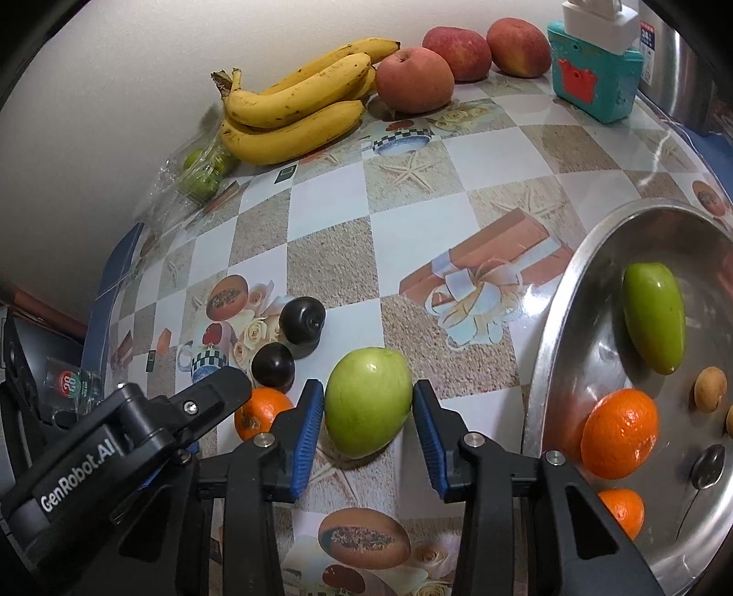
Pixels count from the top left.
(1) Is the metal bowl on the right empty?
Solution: No, the metal bowl has several items in it.
(2) Which is farther out, the surface at (x=440, y=447) or the surface at (x=510, y=99)? Format: JSON
Solution: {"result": "surface at (x=510, y=99)"}
(3) Please report the distance between the lens and the spot @ (x=293, y=114). Measure in inches. Format: JSON
Solution: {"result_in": 8.1}
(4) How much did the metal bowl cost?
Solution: I can't tell from the photo.
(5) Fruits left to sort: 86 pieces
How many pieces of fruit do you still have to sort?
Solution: I still have 86 pieces of fruit to sort.
(6) How far back from the lens is the green apple @ (x=369, y=401)? Measure in inches. Format: JSON
Solution: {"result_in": 4.3}
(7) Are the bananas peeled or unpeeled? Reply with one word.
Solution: Unpeeled
